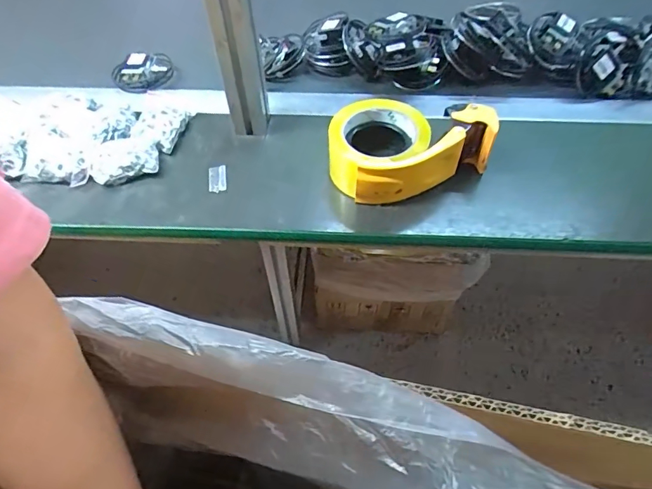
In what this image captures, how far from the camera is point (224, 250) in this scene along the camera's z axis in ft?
2.44

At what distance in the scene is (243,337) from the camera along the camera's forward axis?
25.5 cm

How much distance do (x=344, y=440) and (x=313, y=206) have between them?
322 millimetres

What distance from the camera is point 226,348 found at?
252 millimetres

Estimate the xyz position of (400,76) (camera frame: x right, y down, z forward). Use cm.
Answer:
(10.1, -22.8, 61.1)

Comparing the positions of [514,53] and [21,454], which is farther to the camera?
[514,53]

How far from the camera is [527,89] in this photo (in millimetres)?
614

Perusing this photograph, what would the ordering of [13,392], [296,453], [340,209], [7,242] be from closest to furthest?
[7,242] → [13,392] → [296,453] → [340,209]

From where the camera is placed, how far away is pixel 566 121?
58.7cm

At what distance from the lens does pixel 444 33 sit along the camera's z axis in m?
0.61

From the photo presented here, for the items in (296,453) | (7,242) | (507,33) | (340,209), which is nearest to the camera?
(7,242)

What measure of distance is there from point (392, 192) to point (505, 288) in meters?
0.82

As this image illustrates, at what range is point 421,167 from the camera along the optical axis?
1.520 feet

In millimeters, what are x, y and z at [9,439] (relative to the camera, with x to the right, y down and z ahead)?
(-165, 102, 235)

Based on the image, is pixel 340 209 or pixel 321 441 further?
pixel 340 209

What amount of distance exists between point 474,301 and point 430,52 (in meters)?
0.79

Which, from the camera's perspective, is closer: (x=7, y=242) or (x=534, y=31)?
(x=7, y=242)

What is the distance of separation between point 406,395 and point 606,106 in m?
0.55

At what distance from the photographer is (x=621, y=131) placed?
585mm

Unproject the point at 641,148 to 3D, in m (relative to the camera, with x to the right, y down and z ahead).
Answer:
(0.416, -0.127, 0.594)

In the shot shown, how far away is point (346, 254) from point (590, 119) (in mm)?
464

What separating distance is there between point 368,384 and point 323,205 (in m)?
0.31

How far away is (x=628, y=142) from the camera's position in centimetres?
59.2
